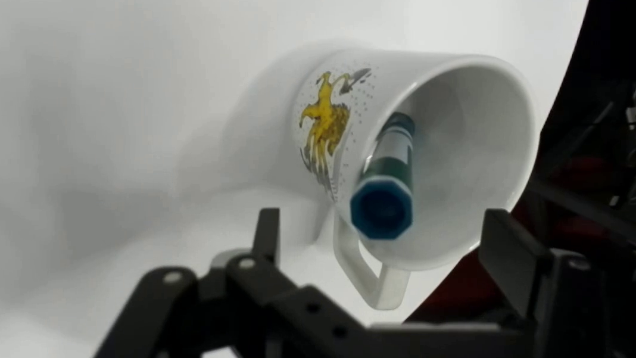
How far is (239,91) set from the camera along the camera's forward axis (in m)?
0.223

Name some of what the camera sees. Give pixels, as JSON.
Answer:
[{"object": "marker", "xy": [391, 160]}]

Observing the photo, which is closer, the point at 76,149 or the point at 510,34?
the point at 76,149

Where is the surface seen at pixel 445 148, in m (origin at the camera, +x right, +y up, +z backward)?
(0.066, 0.016, -0.230)

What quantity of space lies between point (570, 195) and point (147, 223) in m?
1.535

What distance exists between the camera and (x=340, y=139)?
0.554 ft

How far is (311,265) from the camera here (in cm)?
29.0

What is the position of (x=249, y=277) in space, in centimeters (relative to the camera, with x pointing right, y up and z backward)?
(-1.8, -2.6, -11.2)

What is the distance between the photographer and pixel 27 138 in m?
0.187

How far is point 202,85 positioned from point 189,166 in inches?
1.68

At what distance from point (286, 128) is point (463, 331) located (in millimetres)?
166

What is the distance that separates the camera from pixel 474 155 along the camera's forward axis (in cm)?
21.4

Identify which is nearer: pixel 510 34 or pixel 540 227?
pixel 510 34

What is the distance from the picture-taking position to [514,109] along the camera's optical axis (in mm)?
182

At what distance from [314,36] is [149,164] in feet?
0.355

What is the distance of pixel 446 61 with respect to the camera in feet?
0.501

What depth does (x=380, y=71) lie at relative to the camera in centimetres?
17.1

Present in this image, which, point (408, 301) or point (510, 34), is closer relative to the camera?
point (510, 34)
